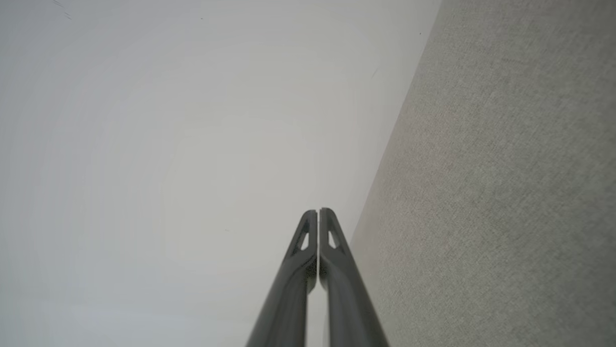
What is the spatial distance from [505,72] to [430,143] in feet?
0.313

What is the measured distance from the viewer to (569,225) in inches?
4.78

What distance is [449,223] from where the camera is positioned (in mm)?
210

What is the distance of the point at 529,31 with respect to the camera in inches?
6.19

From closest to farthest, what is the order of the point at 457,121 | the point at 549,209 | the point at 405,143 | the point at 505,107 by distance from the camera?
1. the point at 549,209
2. the point at 505,107
3. the point at 457,121
4. the point at 405,143

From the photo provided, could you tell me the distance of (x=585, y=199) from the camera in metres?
0.115

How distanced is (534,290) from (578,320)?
0.024 m

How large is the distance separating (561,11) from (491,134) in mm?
82

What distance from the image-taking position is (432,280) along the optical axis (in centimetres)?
22.1

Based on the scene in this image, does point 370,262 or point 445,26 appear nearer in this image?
point 445,26

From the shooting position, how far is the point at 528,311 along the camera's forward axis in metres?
0.137

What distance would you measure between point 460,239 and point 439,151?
88mm

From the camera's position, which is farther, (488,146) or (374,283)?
(374,283)

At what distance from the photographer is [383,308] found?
0.998 ft

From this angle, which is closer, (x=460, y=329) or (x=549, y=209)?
(x=549, y=209)

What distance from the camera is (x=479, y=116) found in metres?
0.193

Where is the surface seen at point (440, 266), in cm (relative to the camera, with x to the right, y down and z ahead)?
(11.5, 8.2, 21.3)

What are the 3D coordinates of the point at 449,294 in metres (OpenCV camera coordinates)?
(0.116, 0.099, 0.199)

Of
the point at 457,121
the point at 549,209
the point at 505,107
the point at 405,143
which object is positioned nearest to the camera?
the point at 549,209

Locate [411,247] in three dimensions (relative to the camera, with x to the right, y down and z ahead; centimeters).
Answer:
(11.1, 7.9, 26.1)

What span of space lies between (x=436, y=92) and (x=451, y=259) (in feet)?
0.568

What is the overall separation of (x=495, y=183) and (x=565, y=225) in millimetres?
51

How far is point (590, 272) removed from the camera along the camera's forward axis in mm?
110
